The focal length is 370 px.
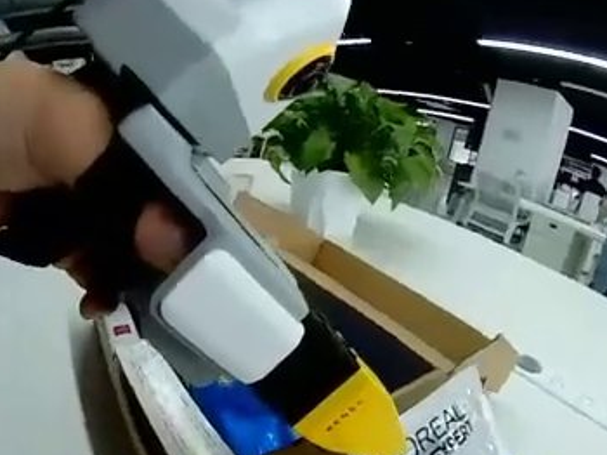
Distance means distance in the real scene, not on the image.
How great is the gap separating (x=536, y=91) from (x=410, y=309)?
5404 mm

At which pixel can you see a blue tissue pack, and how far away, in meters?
(243,419), 0.184 meters

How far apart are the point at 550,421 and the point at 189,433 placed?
0.32 m

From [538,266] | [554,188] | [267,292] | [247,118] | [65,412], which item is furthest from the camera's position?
[554,188]

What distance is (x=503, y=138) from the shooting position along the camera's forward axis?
14.976 ft

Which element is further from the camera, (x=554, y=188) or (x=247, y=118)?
(x=554, y=188)

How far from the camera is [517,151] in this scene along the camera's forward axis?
4.42 meters

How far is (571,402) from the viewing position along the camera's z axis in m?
0.28

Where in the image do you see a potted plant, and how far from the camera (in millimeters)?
[352, 145], 615 millimeters

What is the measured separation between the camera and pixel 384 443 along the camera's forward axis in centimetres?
9.7

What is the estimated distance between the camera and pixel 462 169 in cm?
497.5

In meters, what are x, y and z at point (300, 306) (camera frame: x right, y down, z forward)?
(-0.001, 0.019, 0.087)

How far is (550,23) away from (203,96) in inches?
159.95

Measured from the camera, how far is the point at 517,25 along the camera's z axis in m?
3.03

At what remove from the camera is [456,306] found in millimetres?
477

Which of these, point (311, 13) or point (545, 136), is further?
point (545, 136)

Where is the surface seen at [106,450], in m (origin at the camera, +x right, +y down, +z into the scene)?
(-0.139, 0.135, 0.185)

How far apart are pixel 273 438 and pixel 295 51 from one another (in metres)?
0.18

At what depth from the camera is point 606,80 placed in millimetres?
3243
